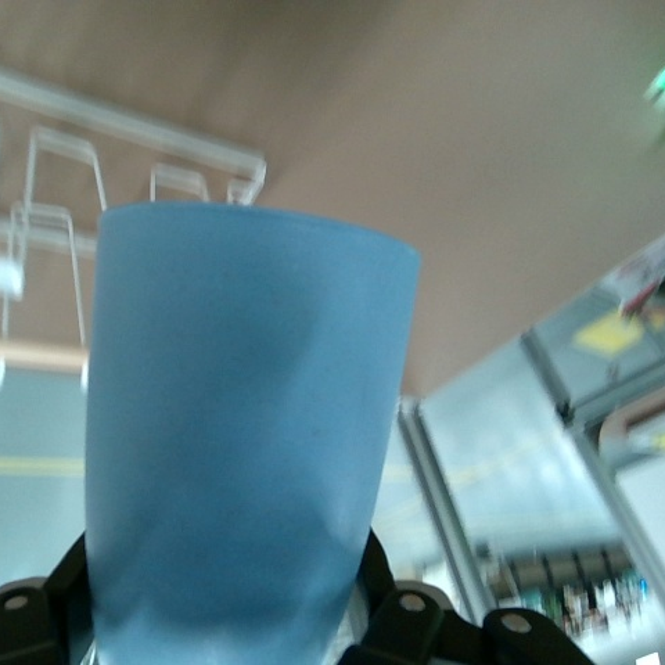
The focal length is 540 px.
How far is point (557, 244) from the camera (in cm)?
63.6
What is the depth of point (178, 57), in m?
0.356
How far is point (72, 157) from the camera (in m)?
0.401
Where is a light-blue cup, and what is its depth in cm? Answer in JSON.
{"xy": [250, 342], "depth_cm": 9.0}
